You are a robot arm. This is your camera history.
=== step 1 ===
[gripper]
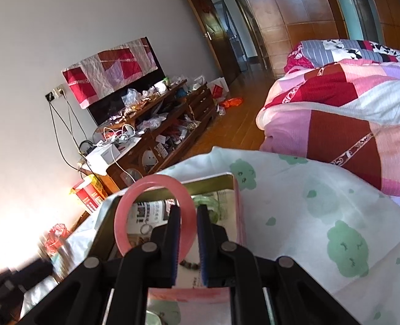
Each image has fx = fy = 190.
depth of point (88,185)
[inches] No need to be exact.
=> approx. 45 inches
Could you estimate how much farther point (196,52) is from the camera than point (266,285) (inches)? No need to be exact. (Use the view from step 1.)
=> approx. 92 inches
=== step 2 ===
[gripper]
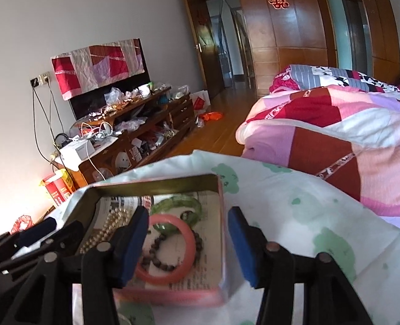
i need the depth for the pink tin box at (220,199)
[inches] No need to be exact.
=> approx. 8 inches
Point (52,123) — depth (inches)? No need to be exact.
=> approx. 42 inches
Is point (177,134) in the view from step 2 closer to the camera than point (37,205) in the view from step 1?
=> no
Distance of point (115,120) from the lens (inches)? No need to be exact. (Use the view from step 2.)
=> approx. 50 inches
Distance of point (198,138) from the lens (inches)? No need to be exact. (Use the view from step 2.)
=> approx. 74 inches
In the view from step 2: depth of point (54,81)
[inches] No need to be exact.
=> approx. 40 inches
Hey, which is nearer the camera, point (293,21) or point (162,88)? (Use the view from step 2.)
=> point (162,88)
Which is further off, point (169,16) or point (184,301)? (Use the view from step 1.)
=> point (169,16)
